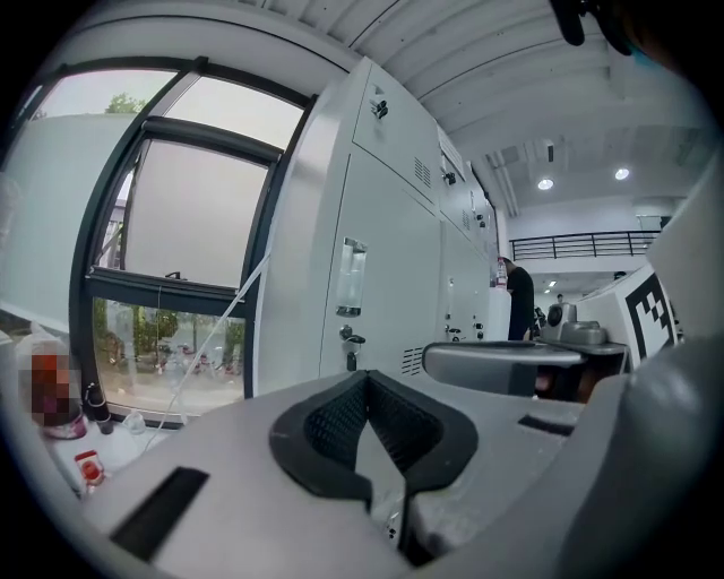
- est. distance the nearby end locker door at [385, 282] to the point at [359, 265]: 0.058 m
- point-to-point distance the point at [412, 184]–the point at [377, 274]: 0.234 m
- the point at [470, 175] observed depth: 0.650 m
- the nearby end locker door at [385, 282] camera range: 0.278 m
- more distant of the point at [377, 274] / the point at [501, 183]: The point at [501, 183]
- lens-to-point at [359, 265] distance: 0.245 m
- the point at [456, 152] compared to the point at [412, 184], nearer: The point at [412, 184]
